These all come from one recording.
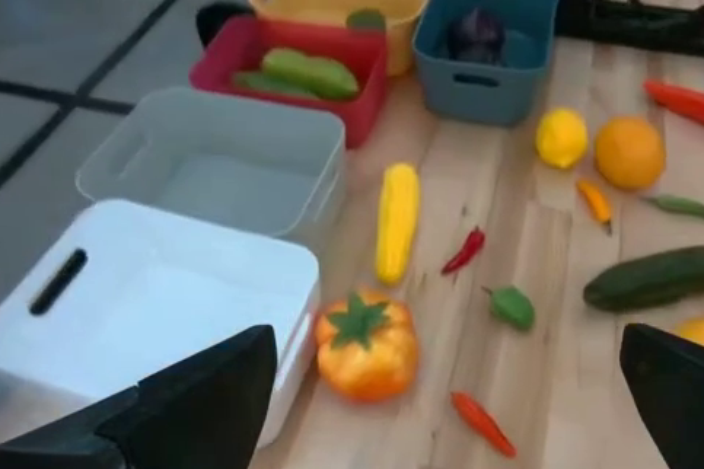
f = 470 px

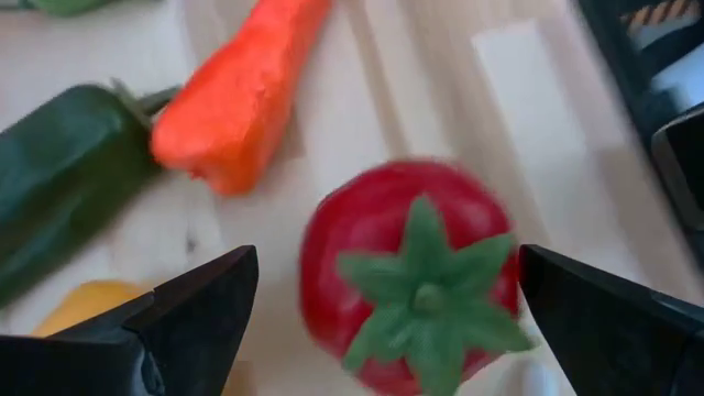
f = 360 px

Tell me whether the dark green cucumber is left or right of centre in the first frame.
right

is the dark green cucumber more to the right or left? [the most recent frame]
left

